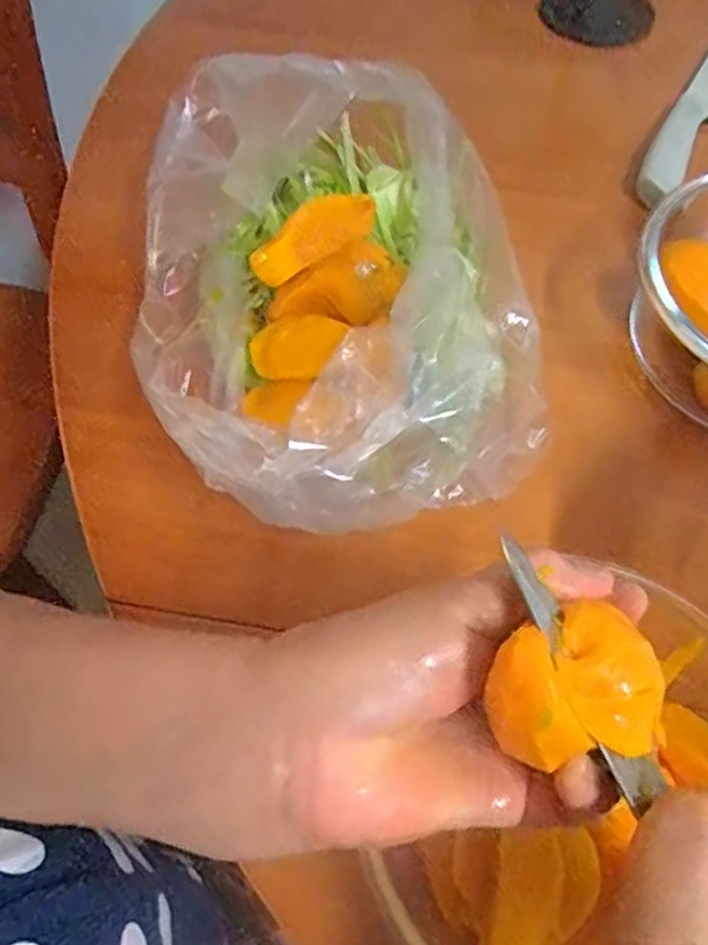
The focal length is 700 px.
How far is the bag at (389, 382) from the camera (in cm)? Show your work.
Edges: (339, 61), (339, 531)
Actual size ≈ 25.5 cm
Apparent size = 531 - 61 = 470 px
Depth = focal length * actual size / apparent size = 700 * 25.5 / 470 = 38.0 cm
